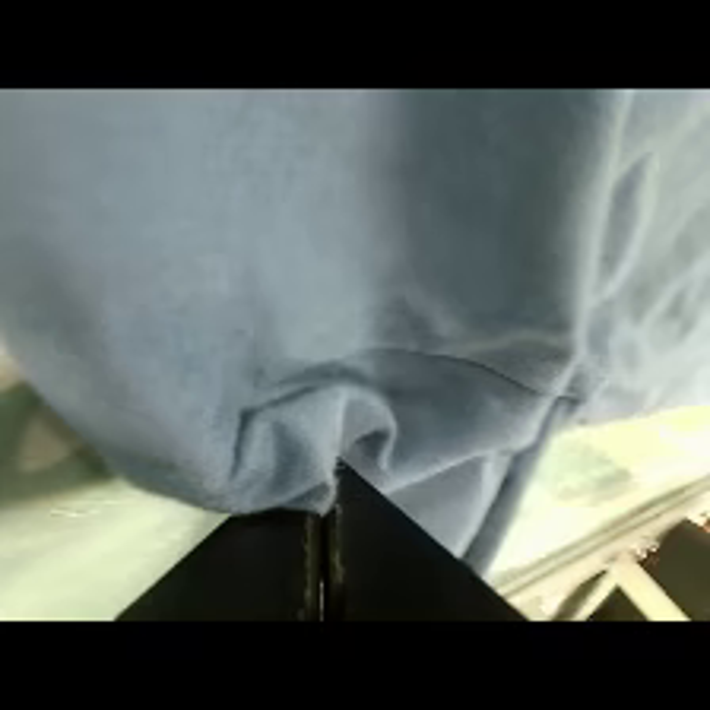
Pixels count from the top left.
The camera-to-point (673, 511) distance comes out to 21.7 inches.
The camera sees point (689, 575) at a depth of 21.8 inches.
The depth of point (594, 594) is 21.4 inches.
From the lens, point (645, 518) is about 19.9 inches away.
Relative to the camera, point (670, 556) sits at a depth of 22.5 inches.
